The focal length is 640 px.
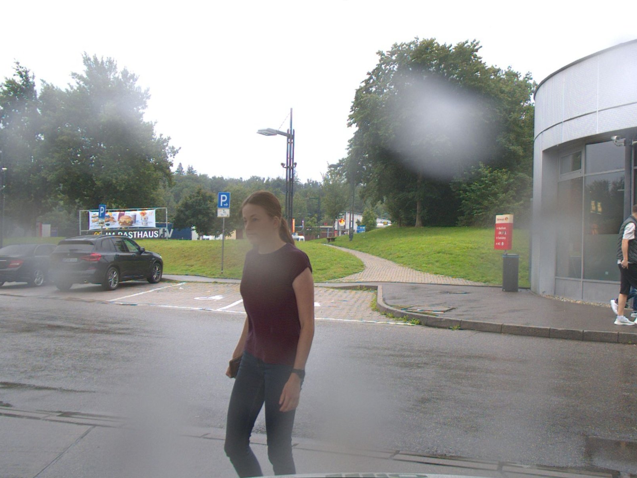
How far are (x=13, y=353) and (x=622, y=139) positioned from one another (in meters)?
12.3

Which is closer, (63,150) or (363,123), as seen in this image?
(363,123)

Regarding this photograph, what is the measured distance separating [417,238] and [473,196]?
22.1 feet

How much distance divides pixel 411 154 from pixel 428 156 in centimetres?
130

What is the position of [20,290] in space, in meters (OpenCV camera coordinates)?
(-9.75, 1.59, 21.44)

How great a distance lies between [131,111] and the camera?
56.5 metres

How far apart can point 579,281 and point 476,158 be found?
96.2 feet

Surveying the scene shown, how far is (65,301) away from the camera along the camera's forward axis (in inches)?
653

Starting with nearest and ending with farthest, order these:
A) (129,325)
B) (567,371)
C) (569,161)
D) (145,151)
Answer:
1. (567,371)
2. (129,325)
3. (569,161)
4. (145,151)

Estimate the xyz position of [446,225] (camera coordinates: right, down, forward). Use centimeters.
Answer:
(988, -101, 4915)

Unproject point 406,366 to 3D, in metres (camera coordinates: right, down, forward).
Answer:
(1.07, 1.48, 7.80)

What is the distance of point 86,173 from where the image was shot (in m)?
52.6

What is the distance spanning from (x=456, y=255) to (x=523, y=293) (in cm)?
1190

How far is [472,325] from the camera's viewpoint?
36.1 ft

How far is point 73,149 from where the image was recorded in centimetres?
5142

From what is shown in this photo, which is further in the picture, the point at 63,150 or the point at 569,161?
the point at 63,150

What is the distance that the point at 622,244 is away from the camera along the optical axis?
1038cm

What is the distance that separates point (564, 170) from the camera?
1663 cm

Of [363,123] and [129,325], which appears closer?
[129,325]

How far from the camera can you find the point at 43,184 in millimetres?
54214

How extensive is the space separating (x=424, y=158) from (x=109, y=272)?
27.7 metres

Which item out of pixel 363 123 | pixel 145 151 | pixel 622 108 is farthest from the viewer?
pixel 145 151

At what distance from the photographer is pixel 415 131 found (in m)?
42.3
